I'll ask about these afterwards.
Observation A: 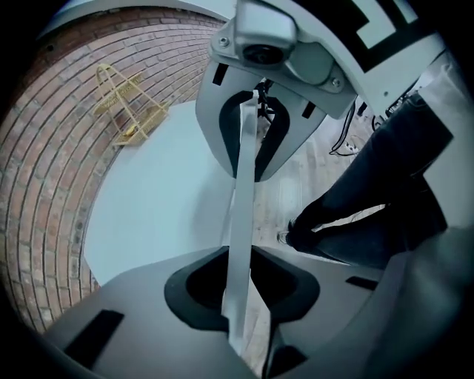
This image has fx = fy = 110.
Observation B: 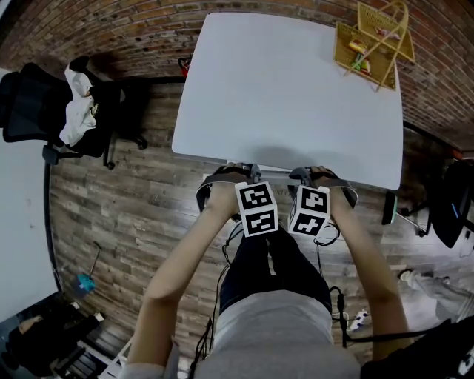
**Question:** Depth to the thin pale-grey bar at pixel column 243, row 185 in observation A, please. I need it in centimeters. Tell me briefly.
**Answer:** Somewhere near 10.8 cm.

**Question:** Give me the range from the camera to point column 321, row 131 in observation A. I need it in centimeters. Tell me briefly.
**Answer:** Roughly 120.8 cm from the viewpoint.

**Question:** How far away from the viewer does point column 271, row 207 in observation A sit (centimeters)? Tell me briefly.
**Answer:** Somewhere near 91.0 cm.

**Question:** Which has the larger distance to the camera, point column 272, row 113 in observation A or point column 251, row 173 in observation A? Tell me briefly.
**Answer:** Looks like point column 272, row 113 in observation A.

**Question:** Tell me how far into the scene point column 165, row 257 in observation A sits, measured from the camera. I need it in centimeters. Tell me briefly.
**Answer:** It's roughly 16.9 cm from the lens.

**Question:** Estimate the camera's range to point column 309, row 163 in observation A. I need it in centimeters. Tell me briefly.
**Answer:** Maybe 103.1 cm.

